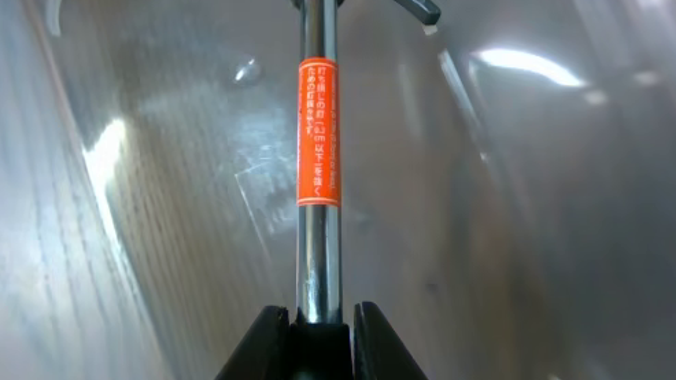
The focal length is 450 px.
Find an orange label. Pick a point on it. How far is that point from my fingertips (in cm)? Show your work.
Where the fingertips would meet: at (310, 341), depth ≈ 9.5 cm
Orange label: at (320, 192), depth ≈ 9.0 cm
Forward = object depth - fingertip depth = 9.0 - 9.5 = -0.5 cm
Right of the fingertips ≈ 0.2 cm
Down from the fingertips ≈ -3.2 cm
Straight-line distance = √(forward² + right² + down²) = √((-0.5)² + 0.2² + (-3.2)²) = 3.2 cm
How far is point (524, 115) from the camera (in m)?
0.188
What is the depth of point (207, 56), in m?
0.194
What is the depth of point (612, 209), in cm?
18.6
